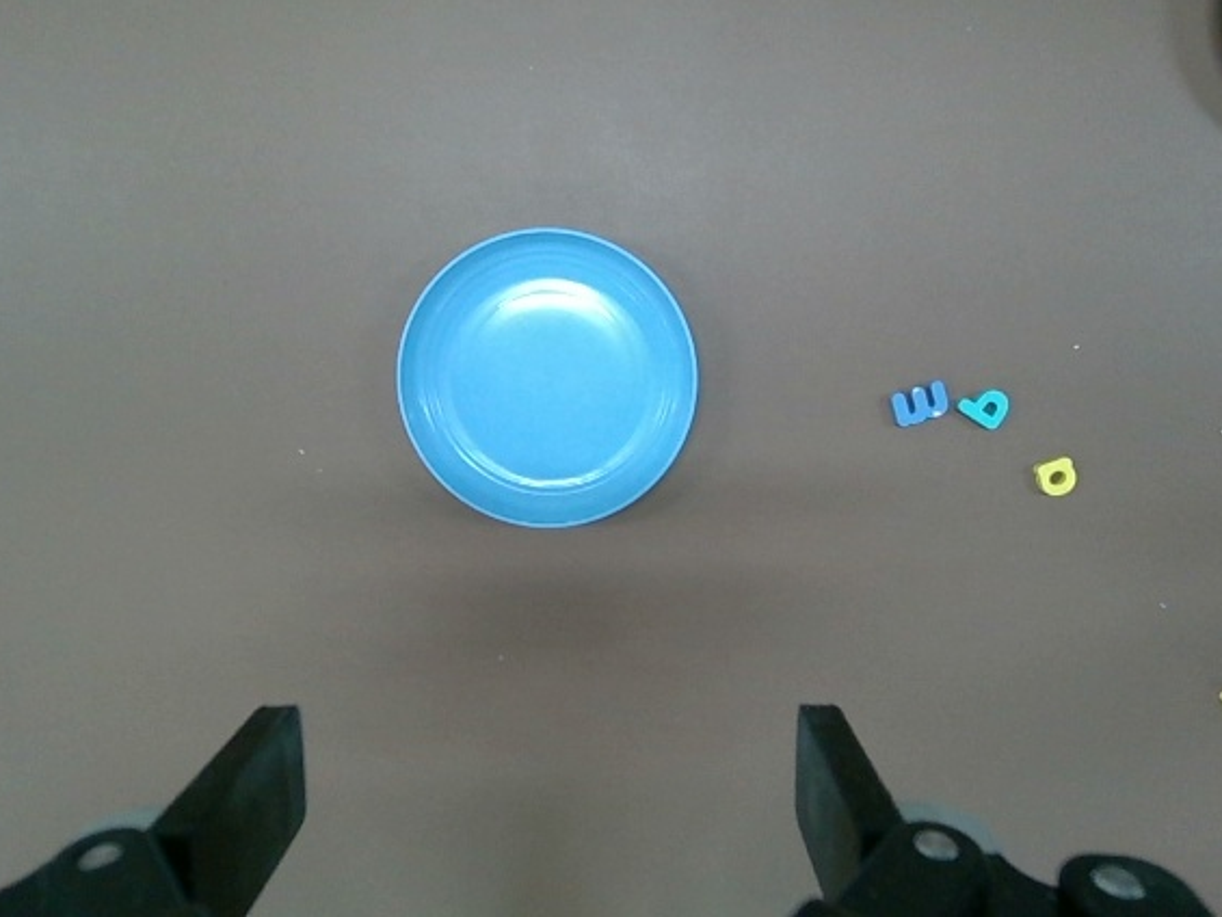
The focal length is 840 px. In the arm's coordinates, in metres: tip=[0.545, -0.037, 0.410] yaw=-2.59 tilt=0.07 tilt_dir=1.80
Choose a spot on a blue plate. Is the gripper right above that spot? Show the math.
Blue plate: at (548, 381)
Spot straight below the gripper: (604, 407)
Gap right in the picture ≈ -0.038 m
Gap up in the picture ≈ 0.019 m
Picture right, in the arm's axes = (cos(yaw), sin(yaw)) = (cos(-2.59), sin(-2.59)) = (-0.852, -0.524)
Picture up, in the arm's axes = (-sin(yaw), cos(yaw)) = (0.524, -0.852)
Move = gap right · picture right + gap up · picture up = -0.038 · (-0.852, -0.524) + 0.019 · (0.524, -0.852) = (0.042, 0.004) m
New position = tip + move = (0.545, -0.037) + (0.042, 0.004) = (0.587, -0.033) m
Length of the move = √(0.042² + 0.004²) = 0.042 m
Lined up (within 0.02 m)? 0.042 ≥ 0.02, so no
